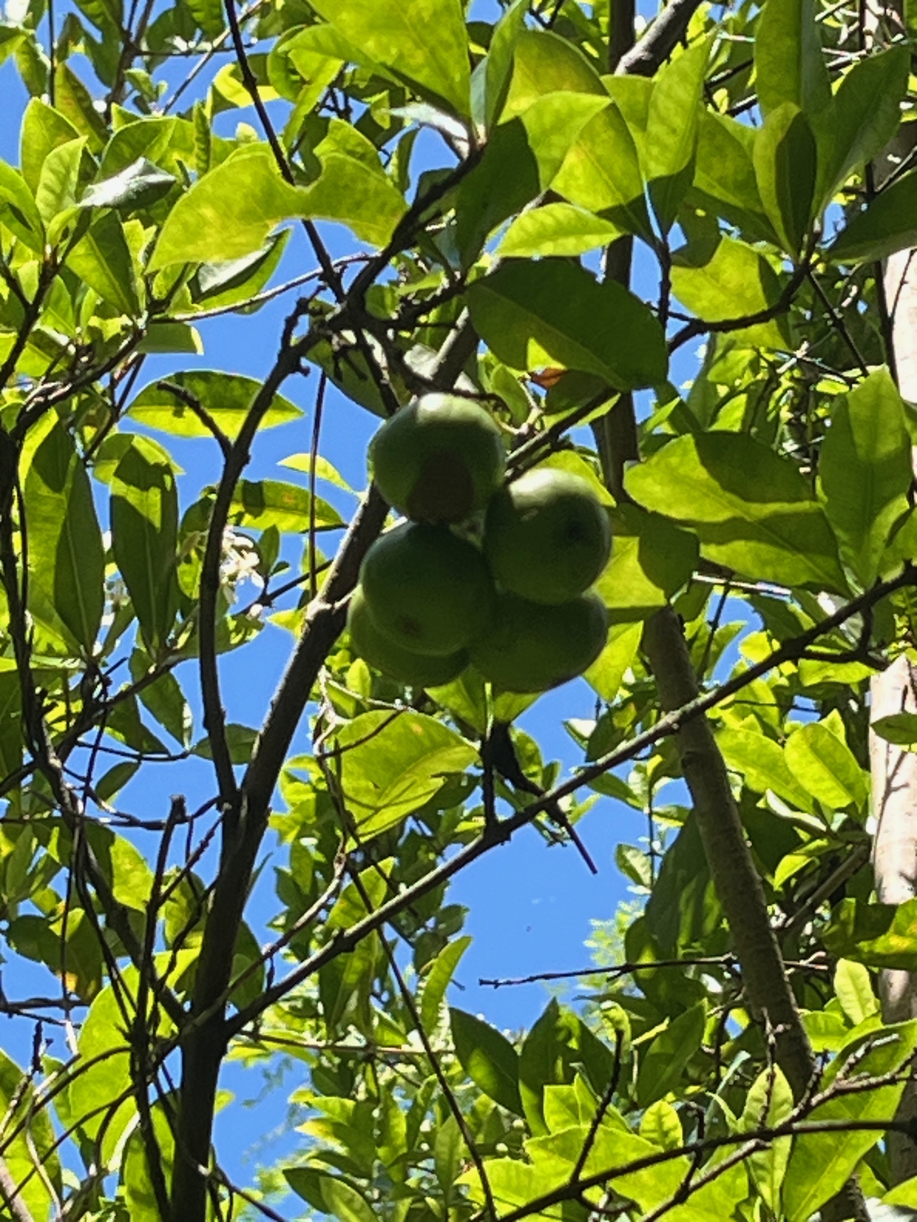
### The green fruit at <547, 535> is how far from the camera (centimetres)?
82.3 cm

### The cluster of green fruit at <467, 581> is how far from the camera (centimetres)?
84.4 cm

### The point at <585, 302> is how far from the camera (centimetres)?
80.6 cm

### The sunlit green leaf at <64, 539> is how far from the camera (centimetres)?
104.6 cm

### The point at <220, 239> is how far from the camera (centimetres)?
79.7 cm

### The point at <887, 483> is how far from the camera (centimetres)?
91.6 cm

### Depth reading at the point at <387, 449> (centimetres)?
82.6 cm

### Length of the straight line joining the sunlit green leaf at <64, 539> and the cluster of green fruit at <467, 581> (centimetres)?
29.2 cm

